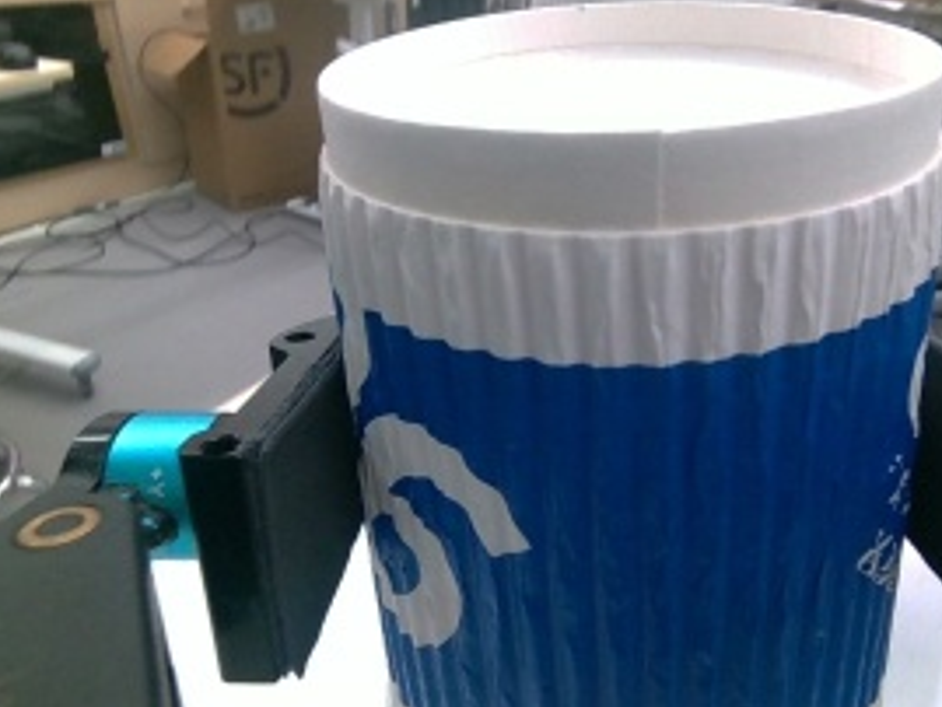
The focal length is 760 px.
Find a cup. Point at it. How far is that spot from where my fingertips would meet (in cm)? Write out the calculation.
Where the fingertips would meet: pixel (621, 403), depth ≈ 11.4 cm
Cup: pixel (639, 460), depth ≈ 6.5 cm
Forward = object depth - fingertip depth = 6.5 - 11.4 = -4.9 cm
Right of the fingertips ≈ -0.3 cm
Down from the fingertips ≈ 0.2 cm
Distance = sqrt(forward^2 + right^2 + down^2) = sqrt((-4.9)^2 + (-0.3)^2 + 0.2^2) = 4.9 cm
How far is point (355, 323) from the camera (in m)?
0.07
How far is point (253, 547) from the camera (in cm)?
7.2
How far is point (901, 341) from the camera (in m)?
0.07
